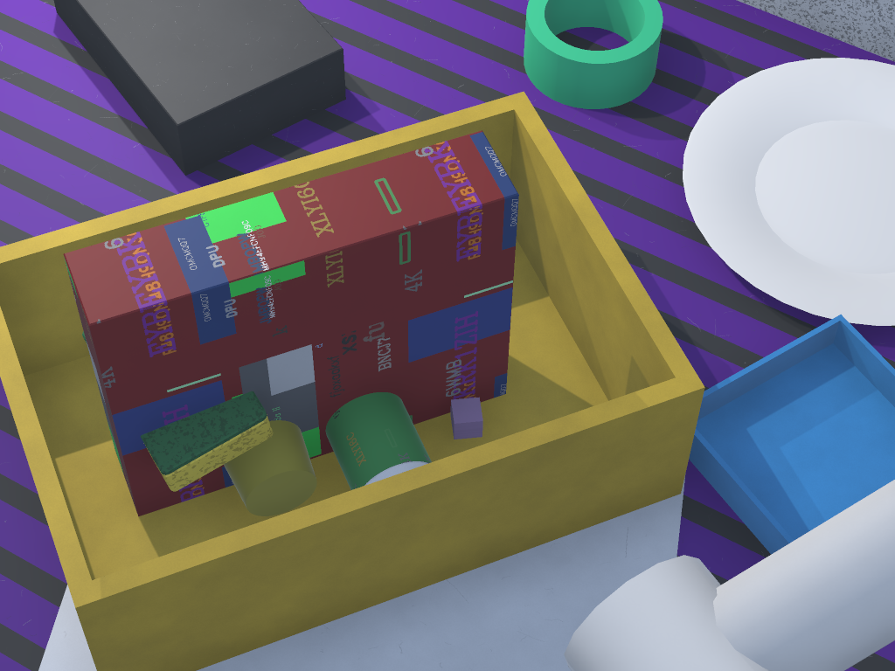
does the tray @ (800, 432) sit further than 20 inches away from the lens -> yes
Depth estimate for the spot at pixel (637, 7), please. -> 52.5 inches
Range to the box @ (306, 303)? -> 39.4 inches
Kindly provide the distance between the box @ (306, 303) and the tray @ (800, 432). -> 14.0 inches
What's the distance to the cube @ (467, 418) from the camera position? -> 44.5 inches
